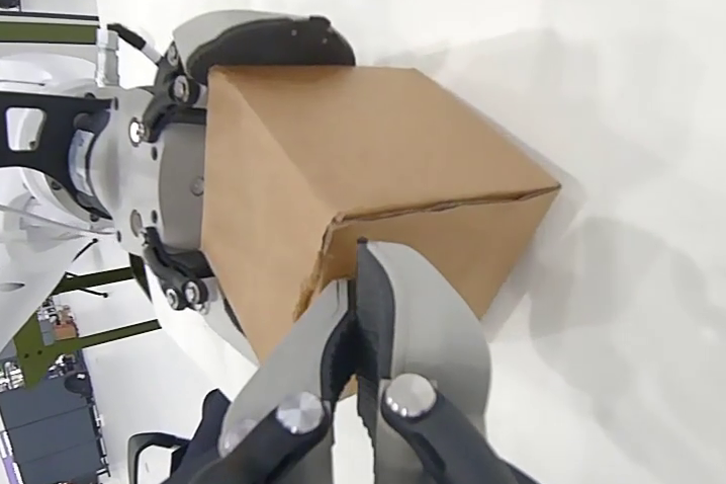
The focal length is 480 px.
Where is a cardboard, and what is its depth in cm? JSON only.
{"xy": [313, 157], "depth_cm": 12.6}
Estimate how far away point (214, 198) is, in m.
0.163
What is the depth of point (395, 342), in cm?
9.2
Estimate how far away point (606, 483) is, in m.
0.167
